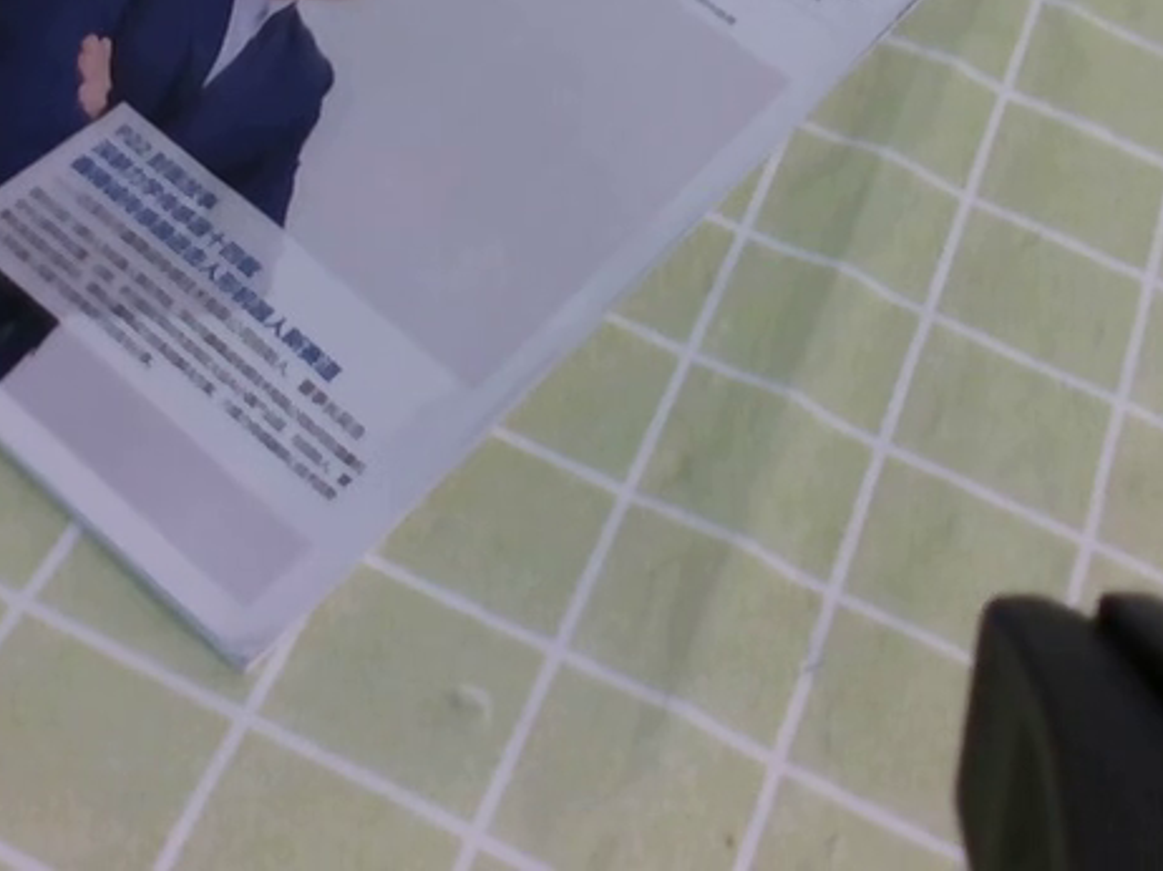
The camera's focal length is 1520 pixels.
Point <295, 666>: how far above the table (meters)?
Around 0.000 meters.
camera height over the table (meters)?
Around 0.298 meters.
